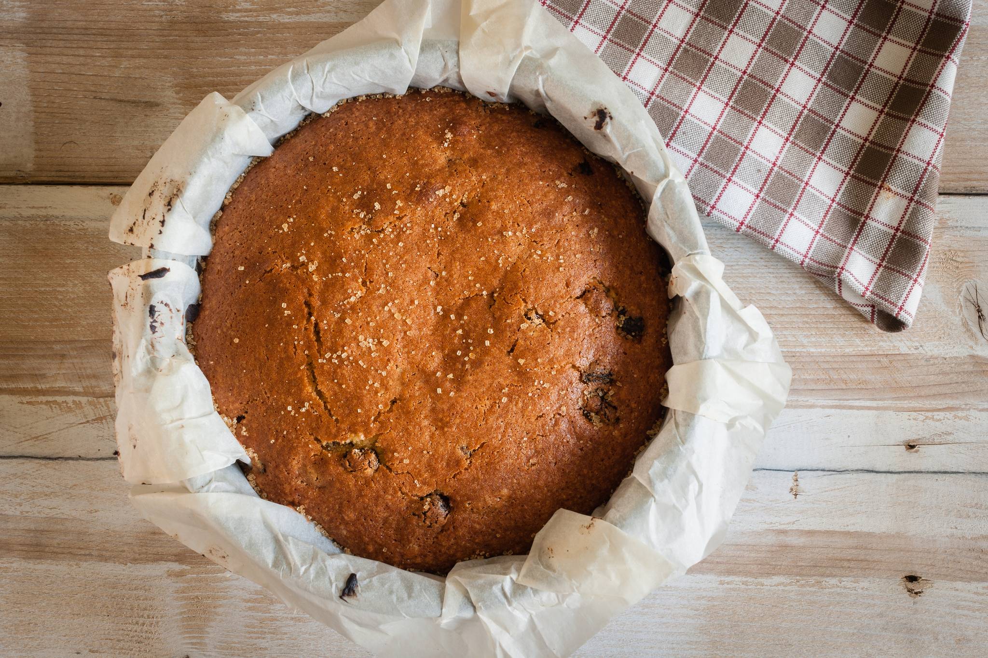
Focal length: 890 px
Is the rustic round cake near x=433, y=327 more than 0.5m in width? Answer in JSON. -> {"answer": false}
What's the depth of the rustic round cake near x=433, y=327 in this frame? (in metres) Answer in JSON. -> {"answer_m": 0.404}
